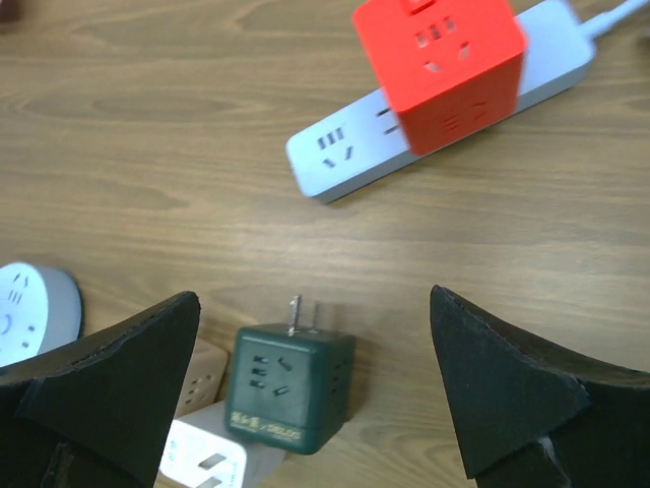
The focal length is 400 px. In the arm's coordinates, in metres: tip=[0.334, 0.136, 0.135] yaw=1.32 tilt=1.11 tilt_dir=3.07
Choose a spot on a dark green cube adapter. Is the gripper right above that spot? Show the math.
Dark green cube adapter: pixel (287, 399)
Going straight down, the gripper lands at: (380, 311)
Offset right in the image ≈ -0.035 m
Offset up in the image ≈ -0.045 m
Image right, in the arm's axes = (cos(yaw), sin(yaw)) = (cos(1.32), sin(1.32)) = (0.248, 0.969)
Image up, in the arm's axes = (-sin(yaw), cos(yaw)) = (-0.969, 0.248)
Move = offset right × image right + offset up × image up = -0.035 × (0.248, 0.969) + (-0.045) × (-0.969, 0.248) = (0.035, -0.045) m
New position = tip + move = (0.334, 0.136) + (0.035, -0.045) = (0.369, 0.091) m
Distance to move = √(0.035² + (-0.045)²) = 0.057 m
Lined up (within 0.02 m)? 0.057 ≥ 0.02, so no
